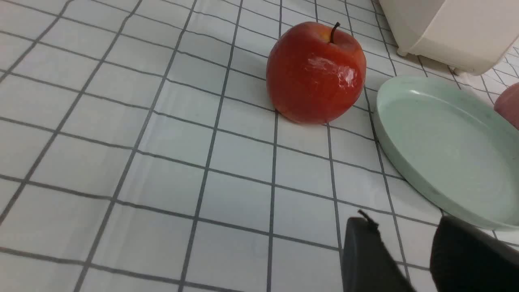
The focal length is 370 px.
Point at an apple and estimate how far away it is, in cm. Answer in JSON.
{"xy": [316, 73], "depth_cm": 26.2}
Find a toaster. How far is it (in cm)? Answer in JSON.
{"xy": [453, 28], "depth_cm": 40.4}
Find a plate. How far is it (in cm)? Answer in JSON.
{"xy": [445, 149], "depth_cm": 34.5}
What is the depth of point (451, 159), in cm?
33.8
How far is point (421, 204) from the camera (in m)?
0.287
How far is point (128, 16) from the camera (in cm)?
32.9
